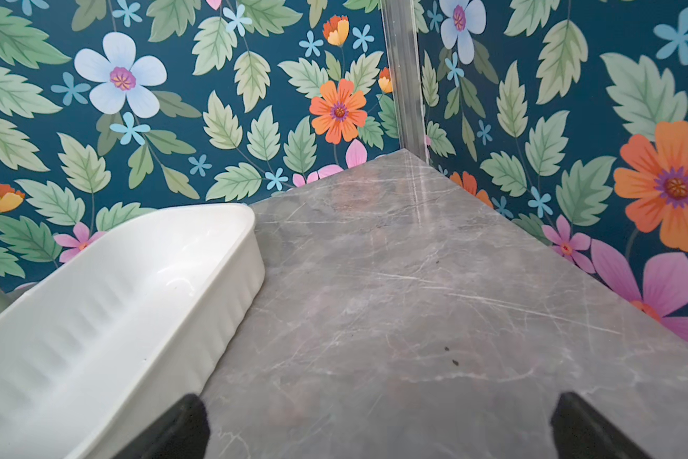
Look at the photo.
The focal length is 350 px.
<question>gripper to the storage box at pixel x=67, y=341: go left or go right?</question>
<answer>left</answer>
<question>Along the tool's pointing axis, how far past the tip is the storage box at pixel x=67, y=341? In inches, please. Just the number.</question>
<answer>6.1</answer>
